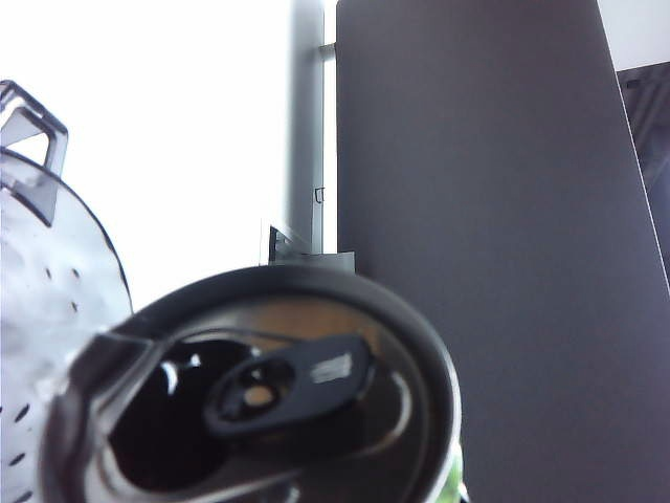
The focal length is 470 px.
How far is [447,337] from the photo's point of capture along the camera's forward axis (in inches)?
18.27

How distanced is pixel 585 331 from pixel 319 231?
0.290 meters

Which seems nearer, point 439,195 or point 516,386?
point 516,386

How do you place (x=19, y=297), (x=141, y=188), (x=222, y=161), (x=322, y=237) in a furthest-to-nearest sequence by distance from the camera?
(x=322, y=237), (x=222, y=161), (x=141, y=188), (x=19, y=297)

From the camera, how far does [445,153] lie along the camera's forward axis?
528 millimetres

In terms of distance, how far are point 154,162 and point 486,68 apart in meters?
0.407

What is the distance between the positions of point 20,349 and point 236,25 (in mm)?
373

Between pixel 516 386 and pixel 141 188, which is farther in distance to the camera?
pixel 516 386

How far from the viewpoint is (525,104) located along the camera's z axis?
0.518m

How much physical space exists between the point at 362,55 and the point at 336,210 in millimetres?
211

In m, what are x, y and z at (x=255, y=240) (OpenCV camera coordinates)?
(-0.073, -0.008, 0.406)

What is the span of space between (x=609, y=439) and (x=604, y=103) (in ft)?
1.073

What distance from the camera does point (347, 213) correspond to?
0.545 meters

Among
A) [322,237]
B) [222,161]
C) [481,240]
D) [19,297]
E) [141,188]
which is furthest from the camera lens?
[322,237]

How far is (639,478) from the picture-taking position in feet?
1.269

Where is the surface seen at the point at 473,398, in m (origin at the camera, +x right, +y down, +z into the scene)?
(0.122, 0.136, 0.438)

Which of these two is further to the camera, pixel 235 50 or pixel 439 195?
pixel 439 195

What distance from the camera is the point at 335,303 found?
0.247 ft

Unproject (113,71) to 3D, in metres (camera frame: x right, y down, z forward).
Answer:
(-0.128, -0.100, 0.269)

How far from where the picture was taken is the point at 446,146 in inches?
20.90

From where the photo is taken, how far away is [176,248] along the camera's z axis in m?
0.303

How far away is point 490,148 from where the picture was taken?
514 millimetres

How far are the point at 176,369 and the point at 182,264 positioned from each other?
0.824 feet
